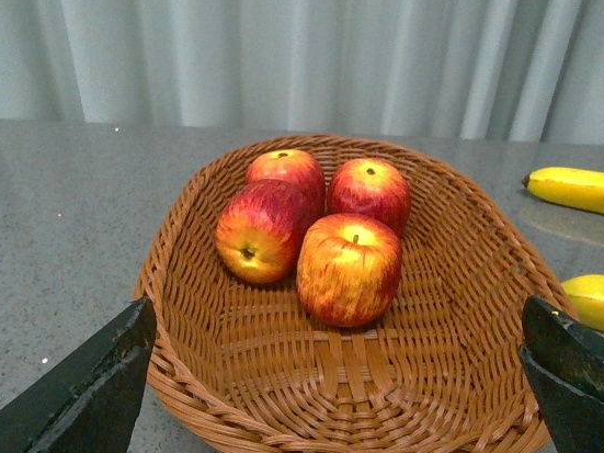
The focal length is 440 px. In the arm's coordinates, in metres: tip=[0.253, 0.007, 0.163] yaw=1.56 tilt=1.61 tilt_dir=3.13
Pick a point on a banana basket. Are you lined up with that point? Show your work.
Banana basket: pixel (422, 387)
Where the gripper would land, going straight down: below the picture
Gap right in the picture: about 0.069 m
Gap up in the picture: about 0.092 m
Picture right, in the arm's axes = (cos(yaw), sin(yaw)) = (cos(1.56), sin(1.56)) = (0.011, 1.000)
Picture up, in the arm's axes = (-sin(yaw), cos(yaw)) = (-1.000, 0.011)
Move = gap right * picture right + gap up * picture up = 0.069 * (0.011, 1.000) + 0.092 * (-1.000, 0.011) = (-0.091, 0.070) m
Goal = tip + move = (0.253, 0.007) + (-0.091, 0.070) = (0.162, 0.077) m
Distance to move = sqrt((-0.091)^2 + 0.070^2) = 0.115 m
Lined up (within 0.02 m)? 0.115 >= 0.02, so no
